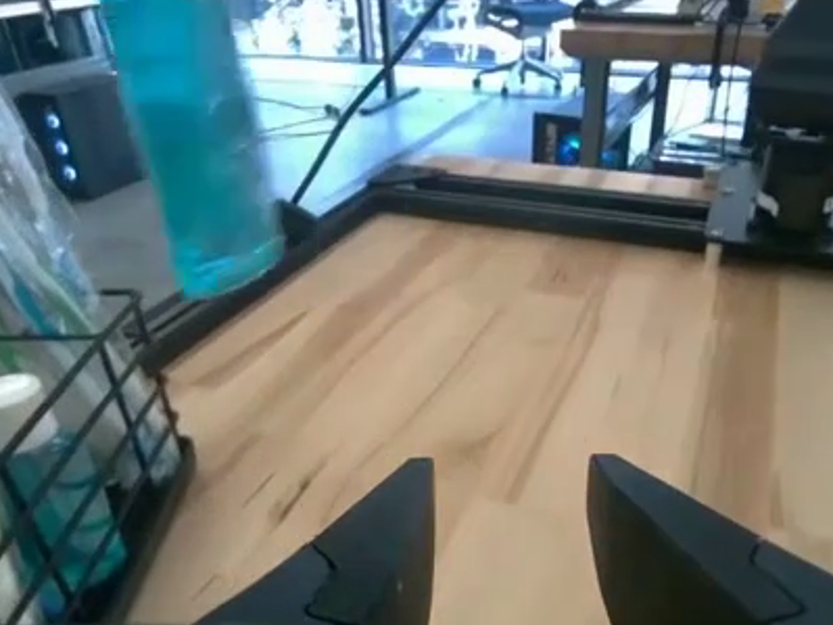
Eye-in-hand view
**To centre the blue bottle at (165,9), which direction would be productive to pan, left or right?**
left

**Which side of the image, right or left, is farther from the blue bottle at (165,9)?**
right

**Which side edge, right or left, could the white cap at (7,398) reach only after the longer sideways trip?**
right

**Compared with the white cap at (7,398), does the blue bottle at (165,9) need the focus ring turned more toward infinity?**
no

